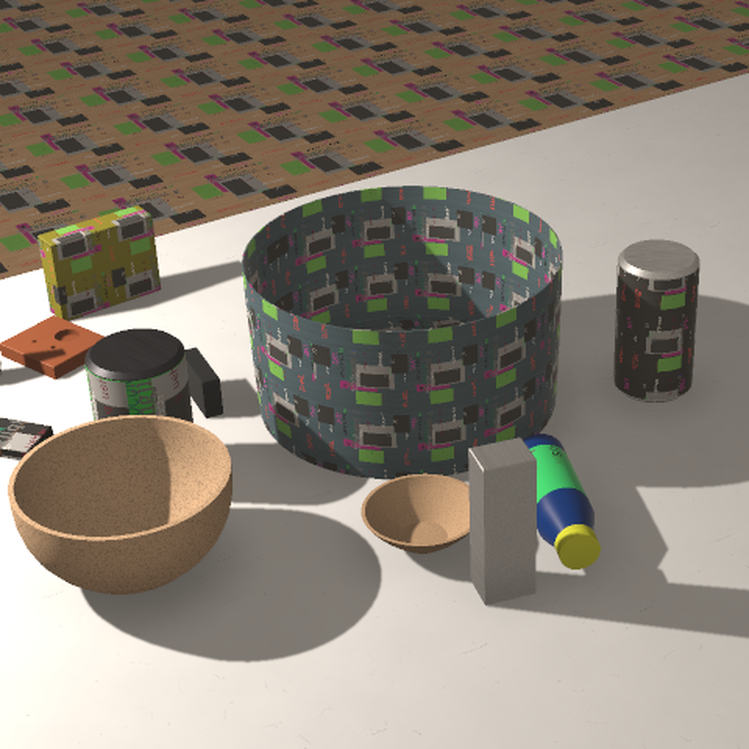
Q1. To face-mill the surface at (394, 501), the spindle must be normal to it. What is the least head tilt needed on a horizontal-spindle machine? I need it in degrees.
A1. around 44 degrees

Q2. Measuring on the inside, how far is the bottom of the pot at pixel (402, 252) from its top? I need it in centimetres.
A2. around 12.7 centimeters

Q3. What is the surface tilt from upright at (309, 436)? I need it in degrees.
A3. around 2 degrees

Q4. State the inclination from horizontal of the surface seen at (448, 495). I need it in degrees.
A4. around 47 degrees

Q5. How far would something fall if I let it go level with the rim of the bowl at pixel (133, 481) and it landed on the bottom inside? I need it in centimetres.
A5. around 7.7 centimeters

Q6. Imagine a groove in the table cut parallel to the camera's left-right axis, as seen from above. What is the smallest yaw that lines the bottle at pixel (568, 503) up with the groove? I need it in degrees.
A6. around 81 degrees

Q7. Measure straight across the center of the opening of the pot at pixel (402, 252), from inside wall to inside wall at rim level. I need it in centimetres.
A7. around 25.2 centimeters

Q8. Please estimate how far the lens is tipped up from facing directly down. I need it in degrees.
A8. around 59 degrees

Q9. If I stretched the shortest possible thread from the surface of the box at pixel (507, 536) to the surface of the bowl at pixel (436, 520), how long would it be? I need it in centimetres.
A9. around 1.6 centimeters

